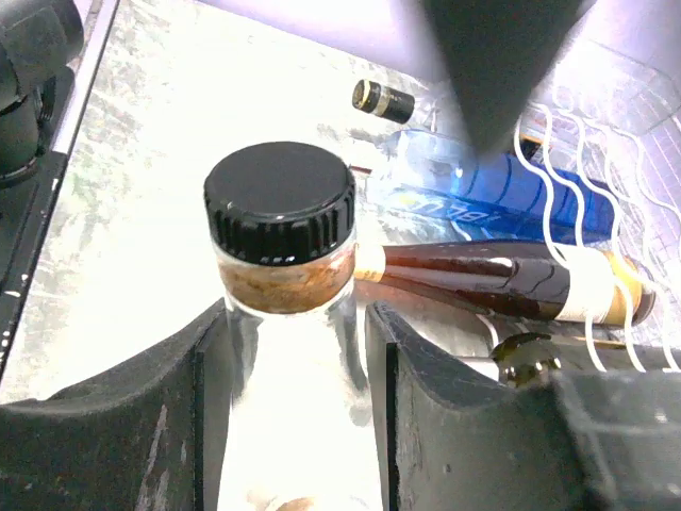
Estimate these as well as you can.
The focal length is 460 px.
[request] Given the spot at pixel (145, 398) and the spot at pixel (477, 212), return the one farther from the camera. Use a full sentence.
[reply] Depth comparison of the spot at pixel (145, 398) and the spot at pixel (477, 212): the farther is the spot at pixel (477, 212).
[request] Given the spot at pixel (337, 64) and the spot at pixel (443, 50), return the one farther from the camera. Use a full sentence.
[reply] Depth comparison of the spot at pixel (337, 64) and the spot at pixel (443, 50): the farther is the spot at pixel (337, 64).
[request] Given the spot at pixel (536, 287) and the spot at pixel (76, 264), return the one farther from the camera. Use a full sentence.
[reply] Depth comparison of the spot at pixel (536, 287) and the spot at pixel (76, 264): the farther is the spot at pixel (536, 287).
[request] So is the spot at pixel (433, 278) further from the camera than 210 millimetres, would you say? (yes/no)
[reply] Yes.
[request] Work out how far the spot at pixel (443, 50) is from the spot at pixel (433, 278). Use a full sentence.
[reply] The spot at pixel (443, 50) and the spot at pixel (433, 278) sit about 267 millimetres from each other.
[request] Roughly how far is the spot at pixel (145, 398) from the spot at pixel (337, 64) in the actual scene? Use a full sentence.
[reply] The distance separating the spot at pixel (145, 398) and the spot at pixel (337, 64) is roughly 529 millimetres.
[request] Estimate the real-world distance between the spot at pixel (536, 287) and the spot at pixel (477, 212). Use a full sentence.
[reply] The segment joining the spot at pixel (536, 287) and the spot at pixel (477, 212) has a length of 90 millimetres.
